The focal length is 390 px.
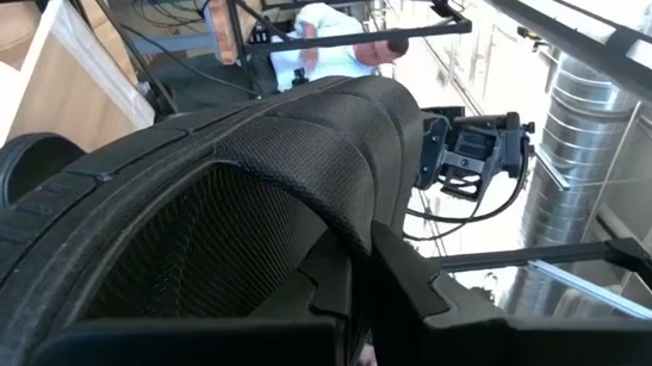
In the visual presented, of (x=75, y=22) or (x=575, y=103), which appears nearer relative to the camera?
(x=75, y=22)

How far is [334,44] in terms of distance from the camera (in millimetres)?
1697

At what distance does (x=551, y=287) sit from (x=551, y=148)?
1.338m

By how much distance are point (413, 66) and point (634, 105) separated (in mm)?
3788

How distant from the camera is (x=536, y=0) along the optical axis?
2.018 m

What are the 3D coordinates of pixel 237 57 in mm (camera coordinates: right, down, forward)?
(-389, -553, 1693)

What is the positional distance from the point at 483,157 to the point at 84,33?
0.441 m

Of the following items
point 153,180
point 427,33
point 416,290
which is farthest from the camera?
point 427,33

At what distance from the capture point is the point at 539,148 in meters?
2.717

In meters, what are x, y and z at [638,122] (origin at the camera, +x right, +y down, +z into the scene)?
(1.915, -0.373, 2.323)

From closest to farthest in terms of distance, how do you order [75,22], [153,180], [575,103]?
[153,180] → [75,22] → [575,103]

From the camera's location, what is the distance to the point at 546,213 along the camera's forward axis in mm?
2738

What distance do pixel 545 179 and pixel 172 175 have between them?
3.037 metres

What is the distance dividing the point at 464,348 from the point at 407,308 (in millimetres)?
19

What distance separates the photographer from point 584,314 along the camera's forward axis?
7.883 ft

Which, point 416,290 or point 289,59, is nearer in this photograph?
point 416,290

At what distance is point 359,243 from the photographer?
88 mm

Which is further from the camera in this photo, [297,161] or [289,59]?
[289,59]

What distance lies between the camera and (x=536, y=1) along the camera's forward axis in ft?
6.608

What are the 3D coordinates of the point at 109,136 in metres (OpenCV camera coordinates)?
(-0.242, -0.052, 0.428)

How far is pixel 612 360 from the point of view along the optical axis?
3.6cm

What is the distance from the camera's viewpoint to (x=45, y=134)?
305 millimetres

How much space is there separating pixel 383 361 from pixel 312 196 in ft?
0.124
